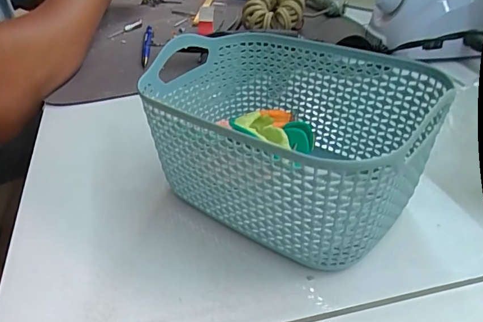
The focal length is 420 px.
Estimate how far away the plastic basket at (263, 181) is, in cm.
26.5
